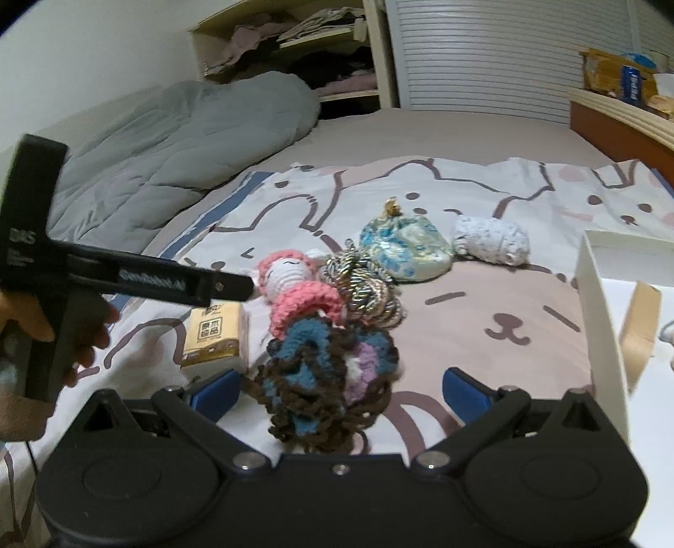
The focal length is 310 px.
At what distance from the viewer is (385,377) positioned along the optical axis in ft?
0.64

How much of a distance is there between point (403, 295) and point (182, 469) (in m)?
0.24

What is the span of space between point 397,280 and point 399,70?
1009 mm

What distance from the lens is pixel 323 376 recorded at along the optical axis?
6.51 inches

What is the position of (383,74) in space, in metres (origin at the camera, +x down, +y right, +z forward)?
(-0.756, 0.139, 0.898)

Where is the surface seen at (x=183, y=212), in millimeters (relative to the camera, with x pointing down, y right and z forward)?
(-169, -341, 591)

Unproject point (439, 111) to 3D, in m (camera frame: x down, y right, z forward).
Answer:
(-0.639, 0.340, 0.944)

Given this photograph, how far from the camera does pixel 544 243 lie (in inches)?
10.97

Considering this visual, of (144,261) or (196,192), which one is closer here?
(144,261)

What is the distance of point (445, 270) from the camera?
0.919 feet

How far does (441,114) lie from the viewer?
88.3 centimetres

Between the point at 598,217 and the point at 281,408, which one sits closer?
the point at 281,408

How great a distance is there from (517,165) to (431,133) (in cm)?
35.5

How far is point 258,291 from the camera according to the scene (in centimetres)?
31.4

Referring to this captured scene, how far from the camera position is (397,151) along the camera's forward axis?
2.038 feet

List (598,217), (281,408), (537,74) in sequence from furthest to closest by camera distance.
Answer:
(537,74), (598,217), (281,408)

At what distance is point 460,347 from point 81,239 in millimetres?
590

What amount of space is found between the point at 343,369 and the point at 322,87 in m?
1.27

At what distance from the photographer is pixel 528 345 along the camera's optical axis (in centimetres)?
19.6

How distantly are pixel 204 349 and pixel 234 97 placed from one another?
100.2 centimetres

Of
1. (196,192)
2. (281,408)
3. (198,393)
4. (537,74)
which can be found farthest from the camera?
(537,74)

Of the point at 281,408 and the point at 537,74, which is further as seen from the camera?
the point at 537,74

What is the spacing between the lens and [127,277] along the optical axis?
5.12 inches
